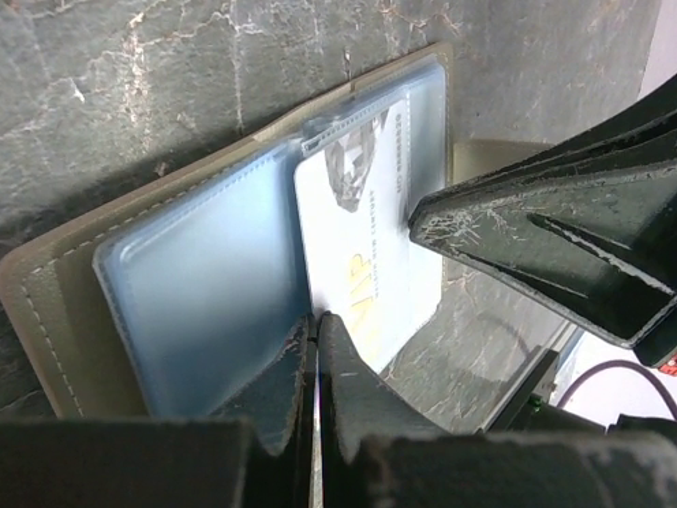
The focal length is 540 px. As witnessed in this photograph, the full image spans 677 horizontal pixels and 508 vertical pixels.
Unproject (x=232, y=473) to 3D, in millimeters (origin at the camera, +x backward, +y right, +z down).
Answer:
(-32, -6, 13)

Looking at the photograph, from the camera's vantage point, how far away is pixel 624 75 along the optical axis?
0.465 metres

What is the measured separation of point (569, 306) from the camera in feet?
0.572

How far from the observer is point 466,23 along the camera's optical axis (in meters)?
0.198

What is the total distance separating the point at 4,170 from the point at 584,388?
764 millimetres

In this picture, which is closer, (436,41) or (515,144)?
(436,41)

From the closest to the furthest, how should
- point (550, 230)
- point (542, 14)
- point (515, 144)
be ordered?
point (550, 230)
point (515, 144)
point (542, 14)

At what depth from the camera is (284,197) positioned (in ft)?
0.419

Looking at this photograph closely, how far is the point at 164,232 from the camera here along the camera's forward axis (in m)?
0.103

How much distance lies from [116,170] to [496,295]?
26.1cm

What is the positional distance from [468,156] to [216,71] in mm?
134

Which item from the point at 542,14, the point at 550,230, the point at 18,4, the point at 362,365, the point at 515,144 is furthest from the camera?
the point at 542,14

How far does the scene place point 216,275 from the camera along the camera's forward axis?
0.116 meters

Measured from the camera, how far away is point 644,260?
168 millimetres

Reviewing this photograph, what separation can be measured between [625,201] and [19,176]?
6.14 inches

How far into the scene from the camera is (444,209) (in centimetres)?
16.4

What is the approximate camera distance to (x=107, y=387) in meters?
0.107

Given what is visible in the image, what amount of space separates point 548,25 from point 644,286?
0.530 ft

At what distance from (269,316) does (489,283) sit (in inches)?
7.70

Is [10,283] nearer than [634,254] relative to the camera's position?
Yes

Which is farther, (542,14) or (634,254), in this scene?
(542,14)

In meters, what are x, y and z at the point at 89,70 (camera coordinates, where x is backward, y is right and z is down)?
(-0.089, -0.042, -0.031)

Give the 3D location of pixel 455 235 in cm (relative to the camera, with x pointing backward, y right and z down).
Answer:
(-16.9, 3.7, -0.6)
